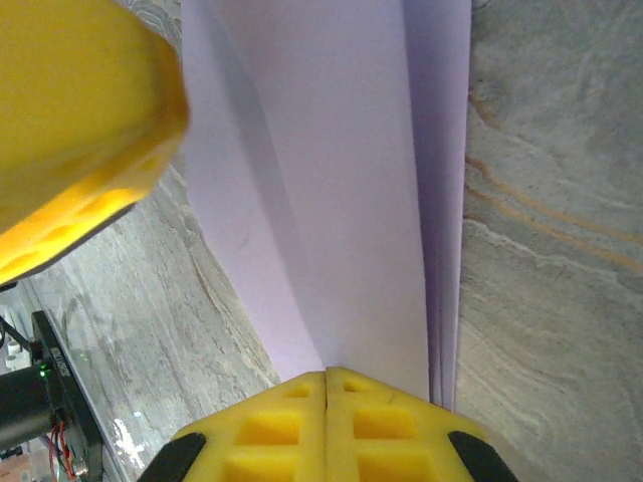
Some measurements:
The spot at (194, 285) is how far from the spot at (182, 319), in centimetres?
Approximately 2.2 cm.
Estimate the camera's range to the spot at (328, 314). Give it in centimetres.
Close to 9.5 cm.
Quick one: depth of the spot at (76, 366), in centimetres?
The depth is 32.7 cm.
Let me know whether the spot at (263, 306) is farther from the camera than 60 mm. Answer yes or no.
yes
